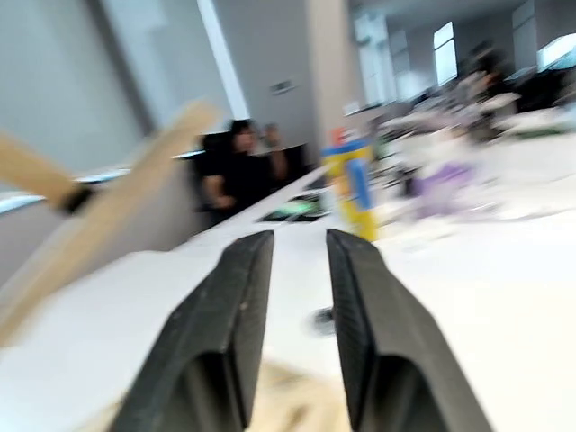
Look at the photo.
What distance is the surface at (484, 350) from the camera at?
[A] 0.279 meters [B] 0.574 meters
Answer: A
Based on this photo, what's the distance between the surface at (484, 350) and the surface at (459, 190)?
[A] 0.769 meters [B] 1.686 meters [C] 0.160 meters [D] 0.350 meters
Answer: D
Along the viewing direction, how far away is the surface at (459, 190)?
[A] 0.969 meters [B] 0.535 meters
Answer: B
